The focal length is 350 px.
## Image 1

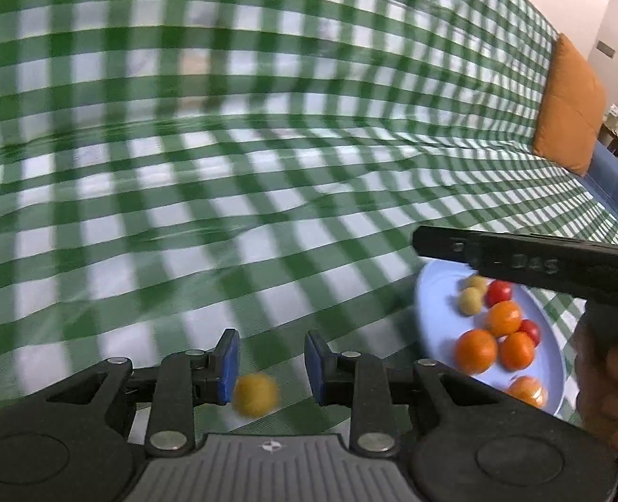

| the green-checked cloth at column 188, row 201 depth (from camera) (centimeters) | 30.7 |
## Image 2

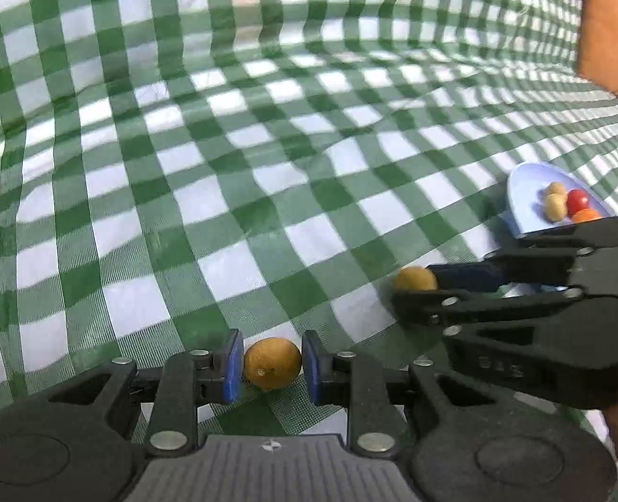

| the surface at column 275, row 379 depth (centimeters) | 13.4 |
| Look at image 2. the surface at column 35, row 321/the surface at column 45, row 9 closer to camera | surface at column 35, row 321 |
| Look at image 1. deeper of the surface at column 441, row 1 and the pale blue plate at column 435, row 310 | surface at column 441, row 1 |
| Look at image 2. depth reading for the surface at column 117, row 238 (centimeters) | 19.9 |
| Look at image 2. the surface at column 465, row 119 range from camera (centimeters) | 36.1 |
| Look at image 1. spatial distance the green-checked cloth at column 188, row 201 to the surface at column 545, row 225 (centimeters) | 62.9 |
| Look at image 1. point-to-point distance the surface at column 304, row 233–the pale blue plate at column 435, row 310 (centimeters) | 14.1 |
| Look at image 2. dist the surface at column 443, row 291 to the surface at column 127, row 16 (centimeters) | 36.3 |
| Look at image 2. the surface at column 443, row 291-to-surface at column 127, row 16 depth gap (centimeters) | 7.9 |
